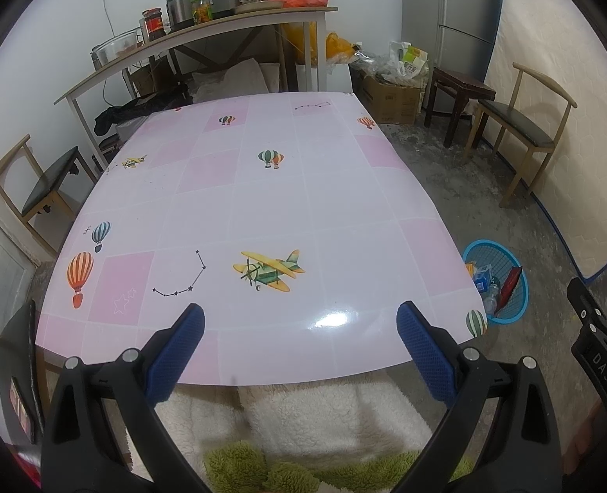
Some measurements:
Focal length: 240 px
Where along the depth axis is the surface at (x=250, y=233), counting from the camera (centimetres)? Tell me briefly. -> 26.3 centimetres from the camera.
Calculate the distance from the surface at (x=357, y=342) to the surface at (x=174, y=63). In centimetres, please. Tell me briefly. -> Estimated: 217.1 centimetres.
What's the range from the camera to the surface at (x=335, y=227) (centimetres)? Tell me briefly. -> Around 26.2 centimetres.
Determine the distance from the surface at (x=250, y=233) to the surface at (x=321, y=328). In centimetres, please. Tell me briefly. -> Roughly 12.9 centimetres.
